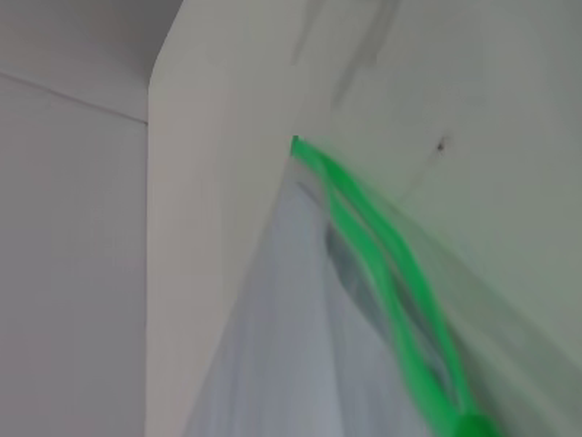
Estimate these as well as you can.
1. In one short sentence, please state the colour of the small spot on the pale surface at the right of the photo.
The small spot is dark, close to black.
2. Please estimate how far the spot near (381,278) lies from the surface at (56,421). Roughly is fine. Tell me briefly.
Around 29 cm.
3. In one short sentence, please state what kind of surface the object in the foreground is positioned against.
It is positioned against a pale, smooth surface with a few dark marks.
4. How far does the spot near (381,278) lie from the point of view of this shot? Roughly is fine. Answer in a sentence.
It's roughly 33 cm from the lens.
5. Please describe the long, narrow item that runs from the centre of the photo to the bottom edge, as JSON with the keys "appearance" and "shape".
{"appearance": "bright green strip-like edging", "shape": "two narrow bands that meet at a point at the upper end"}
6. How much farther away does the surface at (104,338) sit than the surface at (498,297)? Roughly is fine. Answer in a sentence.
Depth difference is 32 cm.
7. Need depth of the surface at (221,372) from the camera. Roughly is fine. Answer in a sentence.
The camera is 45 cm from the surface at (221,372).
